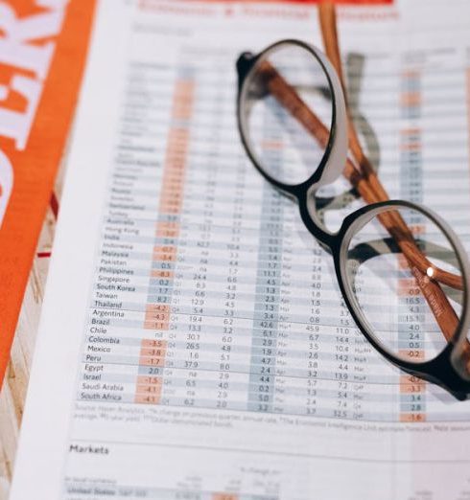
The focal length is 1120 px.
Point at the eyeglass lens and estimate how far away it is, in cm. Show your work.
Position in the image: (406, 284)
Endpoints: (385, 209), (427, 360)
Size in pixels = √((427 − 385)² + (360 − 209)²) = 157 px
Actual size ≈ 4.3 cm
Distance = focal length × actual size ÷ size in pixels = 1120 × 4.3 ÷ 157 = 30.7 cm
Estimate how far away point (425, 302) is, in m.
0.302
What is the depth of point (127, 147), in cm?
33.0
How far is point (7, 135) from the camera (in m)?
0.332
